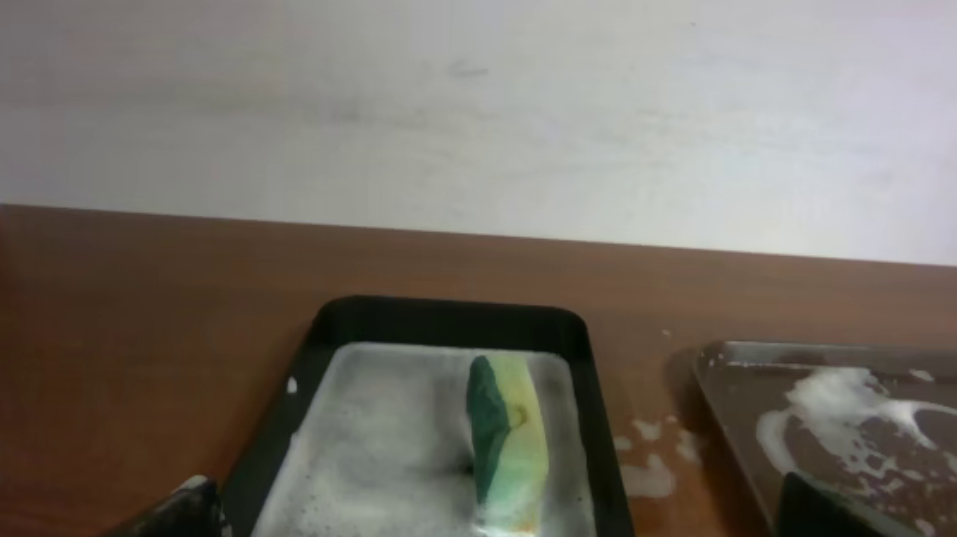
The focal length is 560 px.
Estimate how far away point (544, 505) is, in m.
0.300
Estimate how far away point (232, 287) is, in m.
0.492
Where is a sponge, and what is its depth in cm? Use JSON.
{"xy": [501, 400], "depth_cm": 30.9}
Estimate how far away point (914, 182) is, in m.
0.595
